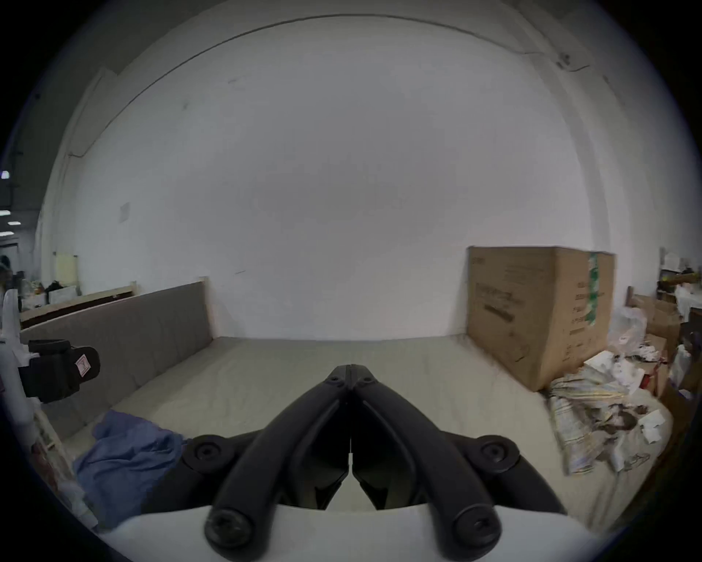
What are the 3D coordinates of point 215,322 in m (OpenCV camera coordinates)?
(-0.841, 0.256, 1.097)

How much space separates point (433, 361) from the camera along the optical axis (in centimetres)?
80.1

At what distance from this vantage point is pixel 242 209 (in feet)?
3.338

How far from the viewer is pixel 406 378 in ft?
2.285

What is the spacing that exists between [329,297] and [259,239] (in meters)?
0.491

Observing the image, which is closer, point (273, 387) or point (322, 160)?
point (273, 387)

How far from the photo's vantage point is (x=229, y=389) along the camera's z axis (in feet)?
1.996

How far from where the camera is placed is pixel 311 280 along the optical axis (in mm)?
1050

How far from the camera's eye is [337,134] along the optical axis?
0.940 metres

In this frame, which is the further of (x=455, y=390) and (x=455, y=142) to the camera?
(x=455, y=142)

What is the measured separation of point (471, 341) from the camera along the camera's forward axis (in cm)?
94.6

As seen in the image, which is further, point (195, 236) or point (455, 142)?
point (195, 236)

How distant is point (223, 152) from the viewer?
3.193 feet

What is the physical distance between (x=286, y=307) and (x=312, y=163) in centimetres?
77.9

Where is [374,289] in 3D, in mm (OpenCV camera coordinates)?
(119, 40, 1038)

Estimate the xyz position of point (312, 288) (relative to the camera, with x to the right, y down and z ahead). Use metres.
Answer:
(-0.199, 0.039, 1.056)

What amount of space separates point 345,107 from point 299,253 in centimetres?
89.1

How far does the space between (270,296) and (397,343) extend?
718mm

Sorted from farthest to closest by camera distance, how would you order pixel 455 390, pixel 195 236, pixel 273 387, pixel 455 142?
pixel 195 236
pixel 455 142
pixel 273 387
pixel 455 390

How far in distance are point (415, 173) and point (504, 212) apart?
568 mm

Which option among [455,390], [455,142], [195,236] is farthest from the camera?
[195,236]

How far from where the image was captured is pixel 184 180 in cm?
100.5

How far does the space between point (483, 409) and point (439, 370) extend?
0.268 meters
